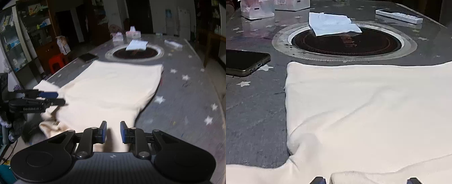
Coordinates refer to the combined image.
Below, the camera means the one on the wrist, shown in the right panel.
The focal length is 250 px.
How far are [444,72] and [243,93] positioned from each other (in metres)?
0.30

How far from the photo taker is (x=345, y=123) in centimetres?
24.6

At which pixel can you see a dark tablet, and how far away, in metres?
(228,60), 0.399 metres

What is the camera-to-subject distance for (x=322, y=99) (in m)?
0.29

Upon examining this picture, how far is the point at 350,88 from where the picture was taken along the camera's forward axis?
1.021ft

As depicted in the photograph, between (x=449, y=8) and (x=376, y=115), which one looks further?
(x=449, y=8)

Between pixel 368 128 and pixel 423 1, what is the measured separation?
215.9 cm

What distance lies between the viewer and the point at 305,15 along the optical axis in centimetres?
74.8

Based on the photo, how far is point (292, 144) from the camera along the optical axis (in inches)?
8.28

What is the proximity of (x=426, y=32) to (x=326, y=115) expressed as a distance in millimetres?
486

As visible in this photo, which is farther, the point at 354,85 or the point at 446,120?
the point at 354,85

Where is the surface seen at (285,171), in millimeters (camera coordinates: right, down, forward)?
(-41, 59, 180)

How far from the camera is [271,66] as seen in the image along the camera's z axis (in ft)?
1.29

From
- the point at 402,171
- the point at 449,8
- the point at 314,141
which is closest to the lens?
the point at 402,171

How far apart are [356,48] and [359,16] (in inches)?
12.42

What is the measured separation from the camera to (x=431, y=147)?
218 mm

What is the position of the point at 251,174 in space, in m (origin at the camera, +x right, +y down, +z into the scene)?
(-0.072, 0.063, 0.183)

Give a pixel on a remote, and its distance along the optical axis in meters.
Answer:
(399, 16), 0.729 meters

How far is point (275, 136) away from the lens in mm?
241

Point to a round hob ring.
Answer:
(345, 42)
